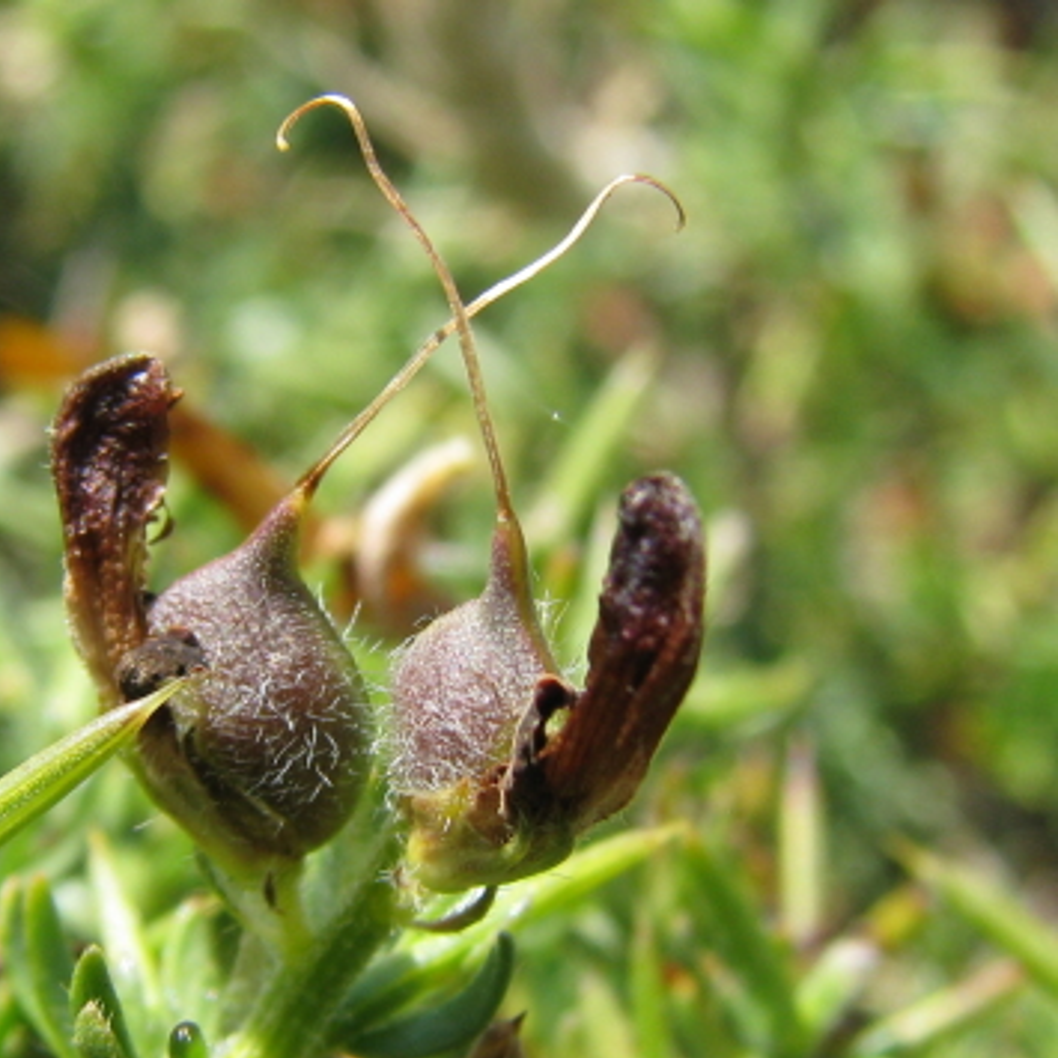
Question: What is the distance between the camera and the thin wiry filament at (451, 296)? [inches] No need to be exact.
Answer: It's roughly 2 in from the lens.

